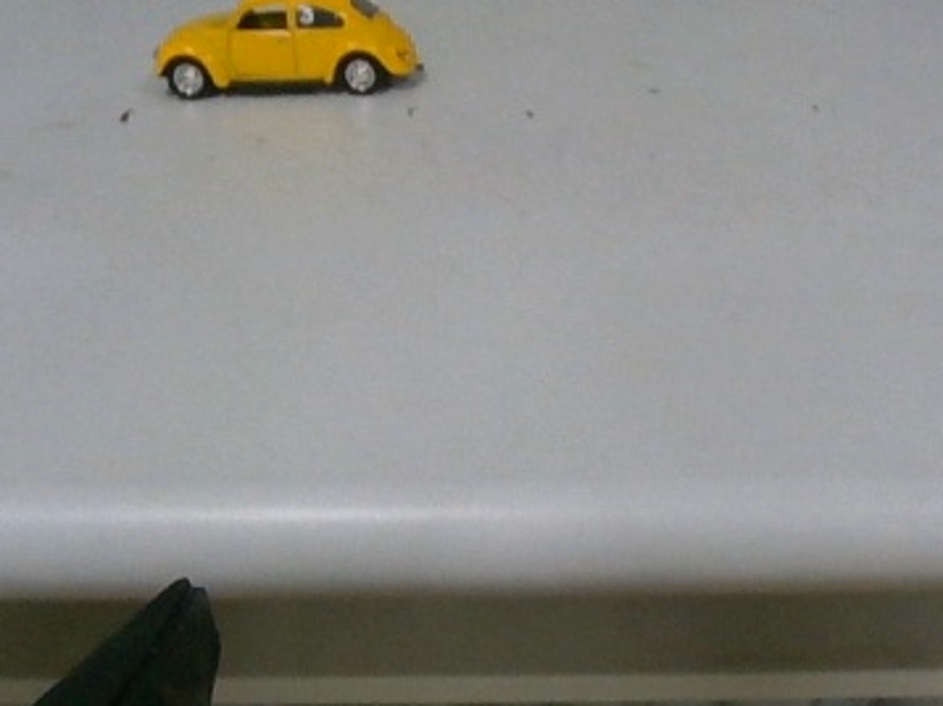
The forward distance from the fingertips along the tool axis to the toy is forty centimetres.
